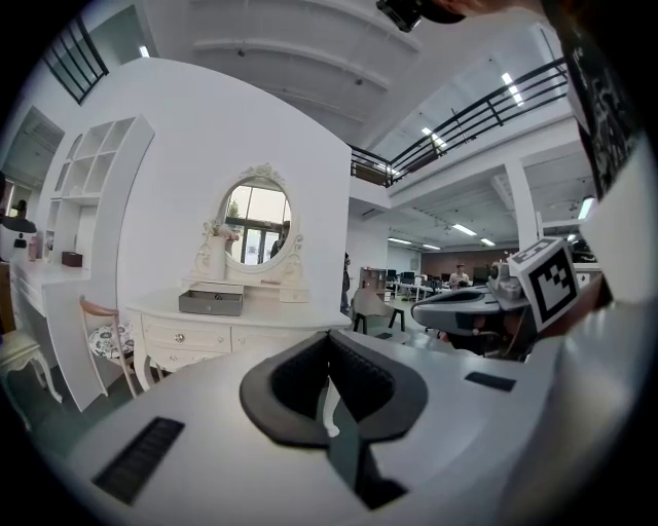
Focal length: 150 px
Input: Under 3 m from the camera, the surface at (373,258)? Answer yes or no.
Output: no
Input: what depth is the grey box at (210,301) at
In m, please.
Output: 0.47 m
Input: What's the as-the-crow-flies distance from the surface at (433,243) to the grey box at (210,301) in m?
Output: 6.45 m
Input: Can you tell if the surface at (355,270) is closer to the camera than the surface at (417,278)? Answer yes or no.
Output: yes
Input: Which is nearer to us in this shot, the surface at (215,183) or the surface at (433,243)?
Output: the surface at (215,183)
Input: Give the depth of the surface at (417,252) relative to the camera. In m, please.
Output: 5.46 m
Input: How far is the surface at (417,278) to the surface at (373,258) in m?
Output: 2.37 m
Input: Can you tell how far the surface at (443,251) is from the camera in m?
Output: 5.27 m
